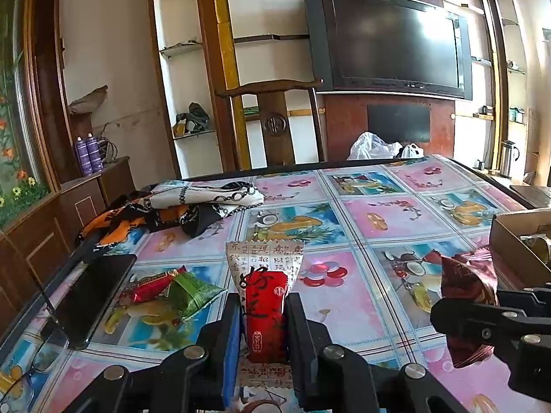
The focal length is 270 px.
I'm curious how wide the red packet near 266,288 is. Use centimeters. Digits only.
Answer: 1.5
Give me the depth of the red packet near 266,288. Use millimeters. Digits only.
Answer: 113
